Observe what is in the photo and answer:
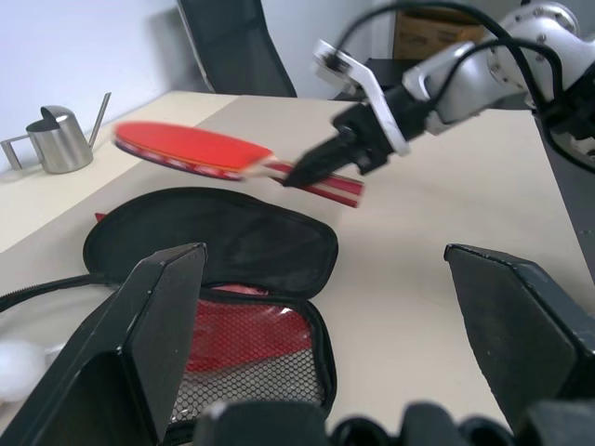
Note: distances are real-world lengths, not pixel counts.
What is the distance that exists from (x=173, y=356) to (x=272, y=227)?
32.2cm

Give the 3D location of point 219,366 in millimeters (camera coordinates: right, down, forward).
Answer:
(-56, 102, 263)

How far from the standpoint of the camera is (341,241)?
1.252 ft

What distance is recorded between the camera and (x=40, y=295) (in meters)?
0.335

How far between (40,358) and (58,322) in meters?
0.039

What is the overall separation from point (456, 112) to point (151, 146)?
0.820ft

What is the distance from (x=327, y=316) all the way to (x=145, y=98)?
73.7 centimetres

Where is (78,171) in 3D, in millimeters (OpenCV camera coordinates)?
(-342, -83, 569)

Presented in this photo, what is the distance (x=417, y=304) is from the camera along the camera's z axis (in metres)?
0.308

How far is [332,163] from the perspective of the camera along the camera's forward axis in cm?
31.3

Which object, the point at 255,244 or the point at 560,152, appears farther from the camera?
the point at 255,244

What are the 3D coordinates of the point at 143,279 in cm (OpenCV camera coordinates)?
(-3.0, 1.1, 7.1)

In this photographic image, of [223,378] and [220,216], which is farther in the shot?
[220,216]

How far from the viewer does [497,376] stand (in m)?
0.078

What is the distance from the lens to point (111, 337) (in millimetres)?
59

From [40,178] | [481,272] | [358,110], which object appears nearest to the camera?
[481,272]

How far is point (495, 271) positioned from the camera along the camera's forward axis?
79 millimetres

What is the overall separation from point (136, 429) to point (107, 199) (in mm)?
483

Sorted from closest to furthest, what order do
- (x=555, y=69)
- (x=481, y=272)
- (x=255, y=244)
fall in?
(x=481, y=272) < (x=555, y=69) < (x=255, y=244)

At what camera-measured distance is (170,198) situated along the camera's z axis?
1.496 ft

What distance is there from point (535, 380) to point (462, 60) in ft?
0.844

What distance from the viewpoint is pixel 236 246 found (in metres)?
0.371

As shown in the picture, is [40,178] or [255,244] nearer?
[255,244]
